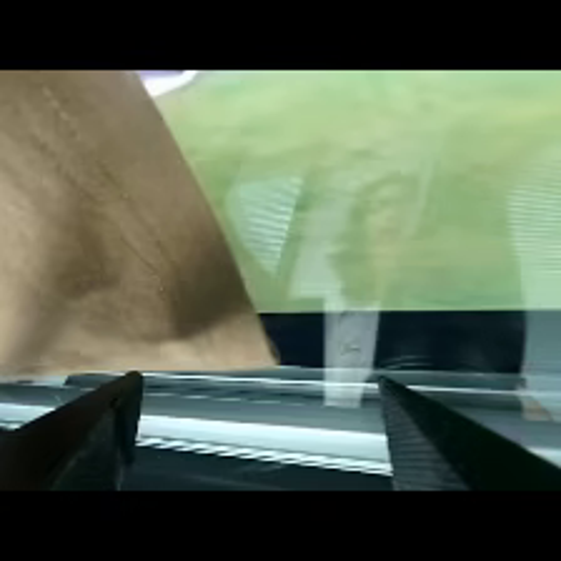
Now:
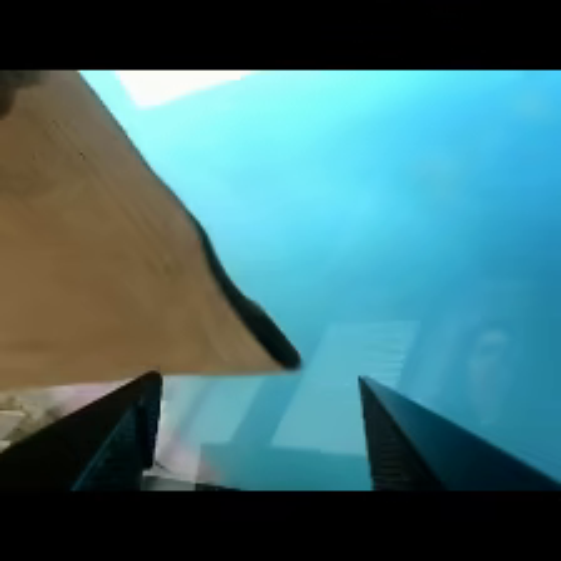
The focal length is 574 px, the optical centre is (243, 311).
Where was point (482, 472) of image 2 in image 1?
on the gripper
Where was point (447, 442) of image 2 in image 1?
on the gripper
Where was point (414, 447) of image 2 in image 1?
on the gripper
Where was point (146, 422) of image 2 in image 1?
on the gripper
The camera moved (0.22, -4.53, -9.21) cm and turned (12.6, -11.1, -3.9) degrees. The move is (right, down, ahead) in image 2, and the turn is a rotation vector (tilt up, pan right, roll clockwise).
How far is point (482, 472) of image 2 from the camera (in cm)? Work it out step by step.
Same point in image 1: it moves with the camera, so can't triangulate
Estimated depth ≈ 10.6 cm
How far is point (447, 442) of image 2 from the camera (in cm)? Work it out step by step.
Same point in image 1: it moves with the camera, so can't triangulate
Estimated depth ≈ 12.0 cm
